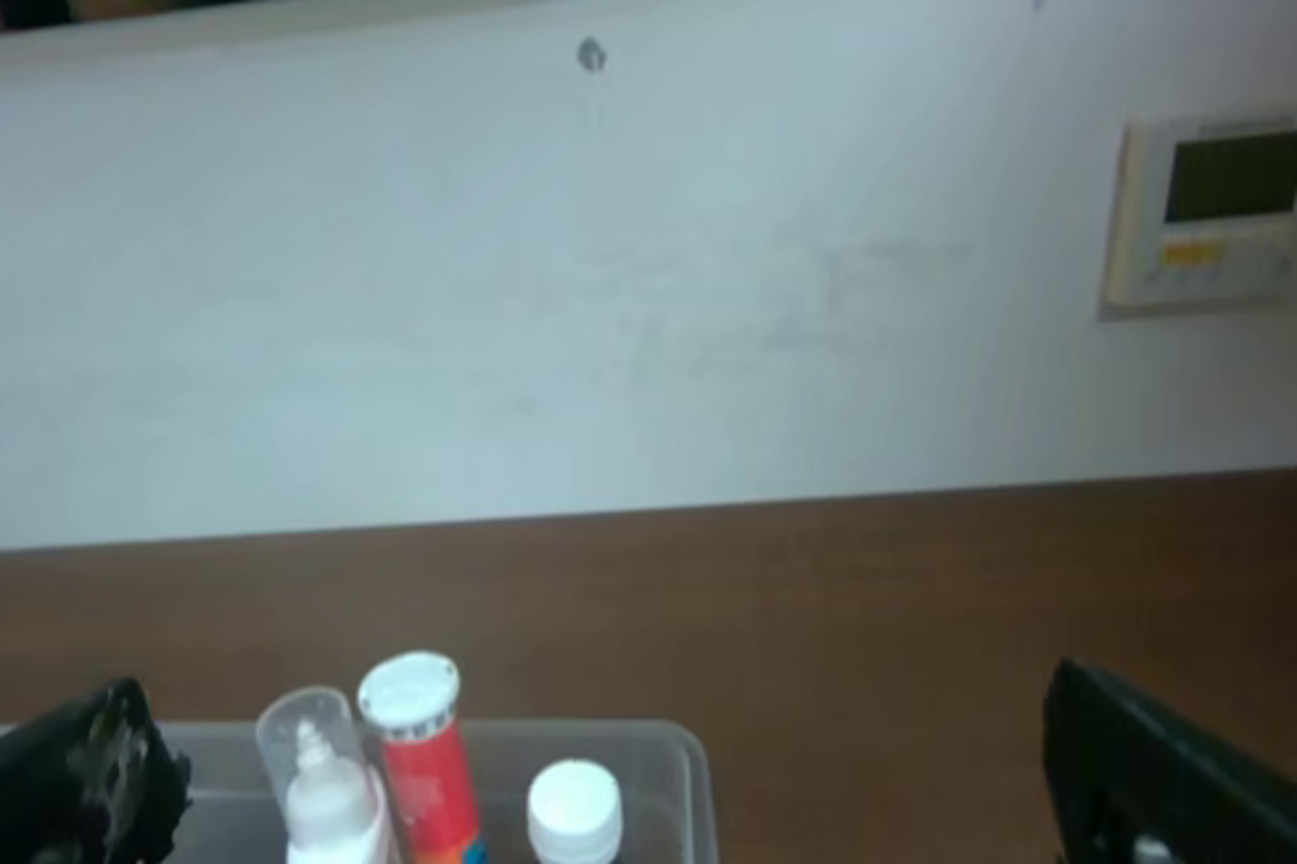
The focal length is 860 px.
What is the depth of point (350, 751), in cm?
27.7
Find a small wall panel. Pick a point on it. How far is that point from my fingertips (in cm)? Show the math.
Where the fingertips would meet: pixel (563, 724), depth ≈ 9.5 cm
Small wall panel: pixel (1224, 207), depth ≈ 55.2 cm
Ahead = object depth - fingertip depth = 55.2 - 9.5 = 45.7 cm
Right of the fingertips ≈ 42.9 cm
Down from the fingertips ≈ -16.6 cm
Total distance = √(ahead² + right² + down²) = √(45.7² + 42.9² + (-16.6)²) = 64.8 cm
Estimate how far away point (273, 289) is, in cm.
62.9
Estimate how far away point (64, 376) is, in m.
0.669
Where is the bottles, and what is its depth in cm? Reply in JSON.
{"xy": [421, 770], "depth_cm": 28.4}
